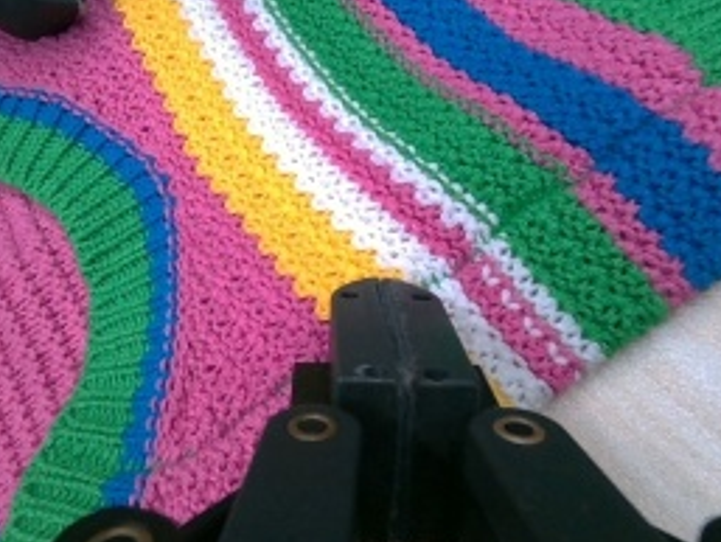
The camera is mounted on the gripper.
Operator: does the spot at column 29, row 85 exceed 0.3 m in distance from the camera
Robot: no
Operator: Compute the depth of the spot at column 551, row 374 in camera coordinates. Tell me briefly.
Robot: Roughly 0.105 m from the viewpoint.
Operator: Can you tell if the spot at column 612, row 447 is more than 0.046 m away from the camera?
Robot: yes
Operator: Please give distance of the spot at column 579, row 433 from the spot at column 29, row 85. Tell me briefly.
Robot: That's roughly 0.146 m.
